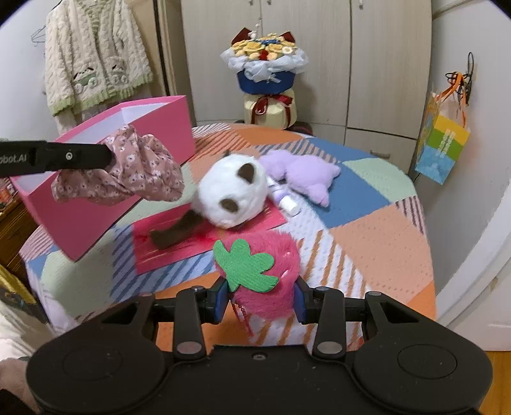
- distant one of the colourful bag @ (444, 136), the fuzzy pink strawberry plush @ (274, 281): the colourful bag
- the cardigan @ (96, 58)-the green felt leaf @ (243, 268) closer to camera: the green felt leaf
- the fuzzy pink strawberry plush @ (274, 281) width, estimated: 0.040 m
